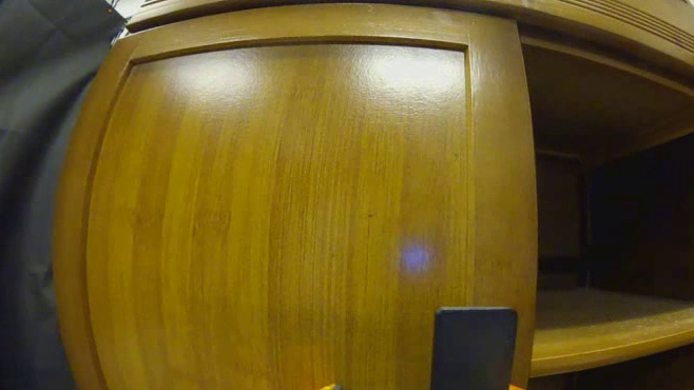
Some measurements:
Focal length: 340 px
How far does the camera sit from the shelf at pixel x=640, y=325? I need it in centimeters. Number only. 15.8
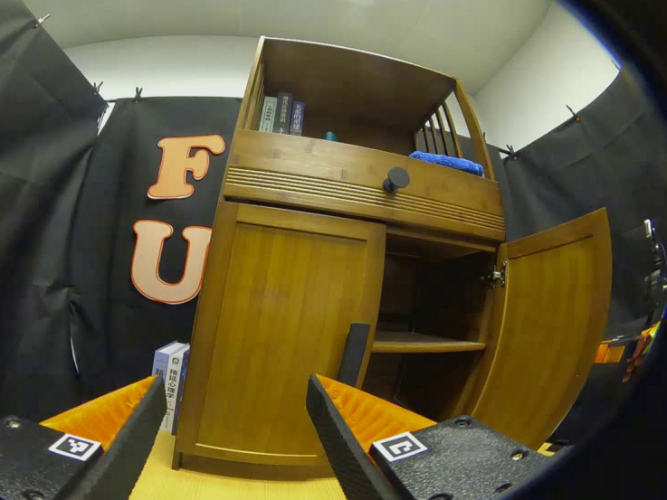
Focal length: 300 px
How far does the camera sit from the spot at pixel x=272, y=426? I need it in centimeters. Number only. 39.6
